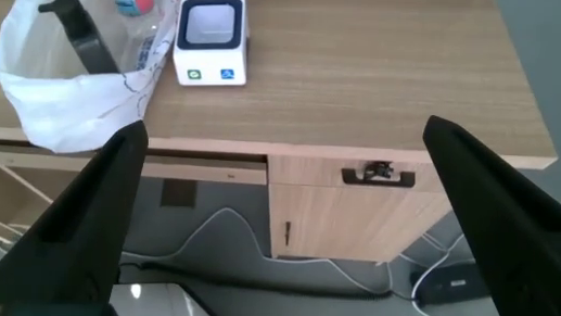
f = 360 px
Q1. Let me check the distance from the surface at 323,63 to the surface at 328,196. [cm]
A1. Approximately 21.8 cm

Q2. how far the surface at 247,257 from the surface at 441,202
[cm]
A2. Approximately 65.0 cm

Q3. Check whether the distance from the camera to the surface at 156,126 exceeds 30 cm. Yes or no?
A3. Yes

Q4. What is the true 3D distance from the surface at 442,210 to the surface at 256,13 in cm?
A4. Approximately 46.2 cm

